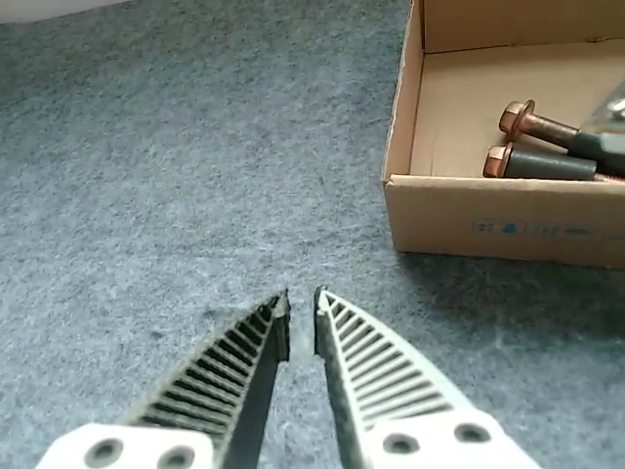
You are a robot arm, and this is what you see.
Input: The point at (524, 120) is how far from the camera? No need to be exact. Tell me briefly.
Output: Around 0.21m.
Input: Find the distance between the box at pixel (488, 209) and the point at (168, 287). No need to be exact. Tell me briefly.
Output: I'd say 0.16m.
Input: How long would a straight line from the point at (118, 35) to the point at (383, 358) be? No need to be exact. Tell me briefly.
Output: The distance is about 0.41m.
